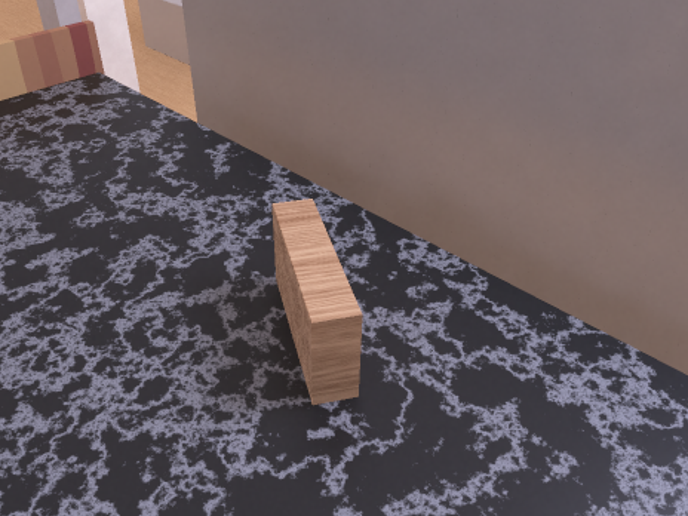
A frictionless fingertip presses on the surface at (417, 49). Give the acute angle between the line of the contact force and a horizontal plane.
Approx. 0°

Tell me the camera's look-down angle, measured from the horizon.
Approx. 37°

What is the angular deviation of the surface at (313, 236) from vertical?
Approx. 90°

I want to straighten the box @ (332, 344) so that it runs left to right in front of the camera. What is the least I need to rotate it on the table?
Approx. 75°

